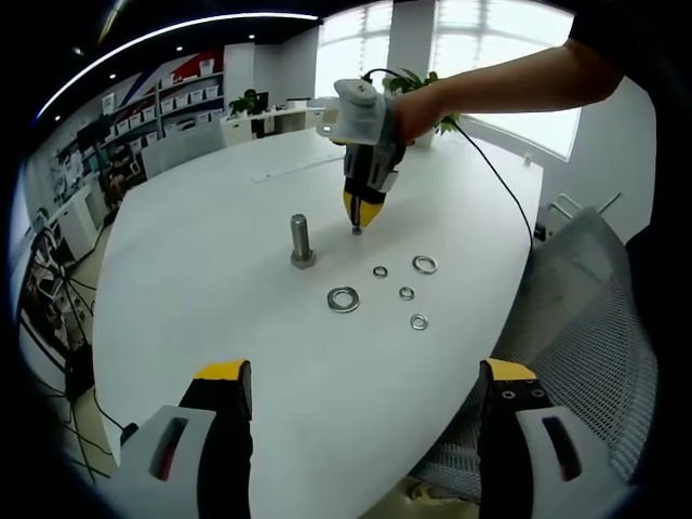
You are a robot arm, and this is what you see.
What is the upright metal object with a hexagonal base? It is a bolt standing on its head.
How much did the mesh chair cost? I can't tell the chair's price from the photo.
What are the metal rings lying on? The white table.
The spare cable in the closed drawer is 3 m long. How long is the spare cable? The spare cable is 3 m long.
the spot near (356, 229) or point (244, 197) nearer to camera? the spot near (356, 229)
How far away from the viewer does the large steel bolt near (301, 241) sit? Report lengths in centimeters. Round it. 26 cm
